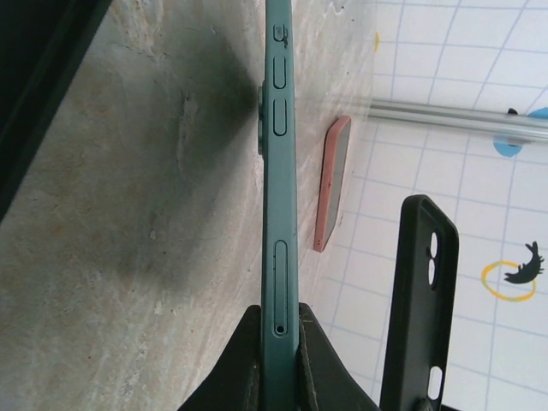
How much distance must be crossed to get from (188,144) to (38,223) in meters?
0.057

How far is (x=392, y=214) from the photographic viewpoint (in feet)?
2.117

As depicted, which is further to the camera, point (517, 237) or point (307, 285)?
point (517, 237)

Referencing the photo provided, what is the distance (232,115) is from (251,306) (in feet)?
0.281

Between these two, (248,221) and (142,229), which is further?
(248,221)

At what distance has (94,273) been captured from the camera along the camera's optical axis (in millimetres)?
89

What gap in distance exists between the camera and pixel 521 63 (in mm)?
518

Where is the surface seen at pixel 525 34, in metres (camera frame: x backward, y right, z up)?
(-0.471, 0.358, 0.244)

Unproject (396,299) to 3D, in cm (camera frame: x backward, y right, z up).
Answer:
(-16.8, 6.2, -4.6)

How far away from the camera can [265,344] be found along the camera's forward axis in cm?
7.0

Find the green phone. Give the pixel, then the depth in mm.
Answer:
(278, 171), 82 mm

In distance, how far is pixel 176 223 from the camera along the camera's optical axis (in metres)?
0.121

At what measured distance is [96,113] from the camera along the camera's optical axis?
80 mm

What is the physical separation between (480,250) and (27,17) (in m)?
0.681

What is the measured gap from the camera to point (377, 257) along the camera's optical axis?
0.627 metres

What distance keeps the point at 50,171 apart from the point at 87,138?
12mm

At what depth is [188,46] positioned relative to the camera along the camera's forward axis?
10.6 centimetres

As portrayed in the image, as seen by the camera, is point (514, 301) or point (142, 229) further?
point (514, 301)
